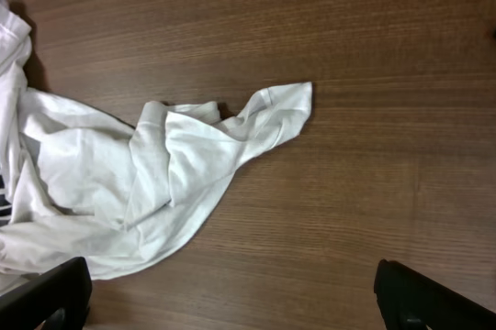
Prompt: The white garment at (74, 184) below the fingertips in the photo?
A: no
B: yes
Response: A

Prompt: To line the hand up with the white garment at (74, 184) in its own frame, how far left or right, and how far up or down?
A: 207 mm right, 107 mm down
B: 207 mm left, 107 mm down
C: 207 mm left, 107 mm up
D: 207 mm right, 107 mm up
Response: B

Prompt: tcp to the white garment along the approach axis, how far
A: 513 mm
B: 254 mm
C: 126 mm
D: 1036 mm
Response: B

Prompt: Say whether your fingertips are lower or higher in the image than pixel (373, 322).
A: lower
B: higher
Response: B

